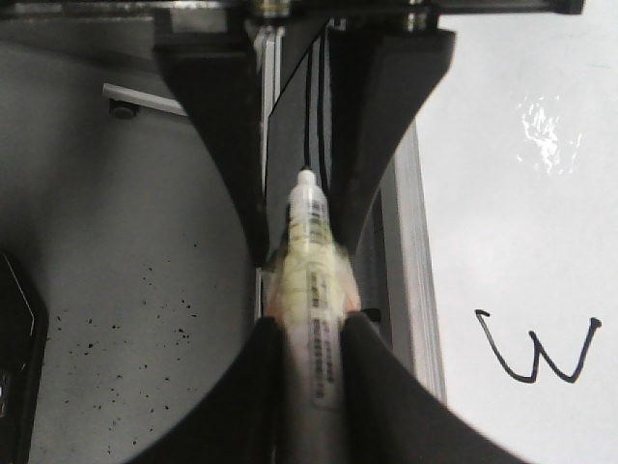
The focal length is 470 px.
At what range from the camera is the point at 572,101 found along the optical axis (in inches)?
12.31

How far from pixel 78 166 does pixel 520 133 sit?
1.01 metres

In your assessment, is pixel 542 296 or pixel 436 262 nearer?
pixel 542 296

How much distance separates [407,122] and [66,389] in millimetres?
998

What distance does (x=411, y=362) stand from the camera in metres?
0.31

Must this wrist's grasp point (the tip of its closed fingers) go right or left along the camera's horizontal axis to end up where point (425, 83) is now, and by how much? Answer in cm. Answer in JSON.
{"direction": "right", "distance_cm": 2.7}

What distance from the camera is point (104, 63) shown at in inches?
45.43

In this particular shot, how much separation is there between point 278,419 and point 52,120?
1184mm

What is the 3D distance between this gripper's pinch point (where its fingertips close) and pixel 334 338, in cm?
1.4

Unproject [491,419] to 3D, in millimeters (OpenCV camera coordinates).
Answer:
(105, 116, 280)

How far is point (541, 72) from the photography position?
0.33 m

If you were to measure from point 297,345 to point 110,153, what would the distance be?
1137 millimetres

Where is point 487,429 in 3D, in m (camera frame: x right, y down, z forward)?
(0.102, 0.122, 0.280)

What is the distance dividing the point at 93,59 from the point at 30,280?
1.779 feet

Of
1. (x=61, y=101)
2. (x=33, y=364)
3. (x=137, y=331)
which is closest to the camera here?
(x=33, y=364)

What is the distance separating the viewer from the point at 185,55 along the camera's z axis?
0.10 metres

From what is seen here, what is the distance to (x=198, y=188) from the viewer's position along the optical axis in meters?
1.18

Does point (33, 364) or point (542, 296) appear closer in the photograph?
point (542, 296)

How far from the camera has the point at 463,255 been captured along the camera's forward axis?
318mm

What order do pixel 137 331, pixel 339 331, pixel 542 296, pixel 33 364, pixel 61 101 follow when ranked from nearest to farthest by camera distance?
pixel 339 331
pixel 542 296
pixel 33 364
pixel 137 331
pixel 61 101

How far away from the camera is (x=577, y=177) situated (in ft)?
0.97

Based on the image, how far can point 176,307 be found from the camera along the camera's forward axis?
105.9 cm

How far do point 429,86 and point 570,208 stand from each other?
0.22 metres

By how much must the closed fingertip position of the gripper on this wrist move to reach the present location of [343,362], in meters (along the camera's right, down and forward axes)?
(0.006, -0.002, -0.015)

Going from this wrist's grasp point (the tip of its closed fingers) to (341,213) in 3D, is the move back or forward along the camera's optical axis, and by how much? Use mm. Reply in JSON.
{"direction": "forward", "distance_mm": 26}

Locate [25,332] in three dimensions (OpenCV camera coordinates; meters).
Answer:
(-0.505, 0.193, 0.839)

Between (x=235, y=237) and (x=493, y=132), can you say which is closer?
(x=493, y=132)
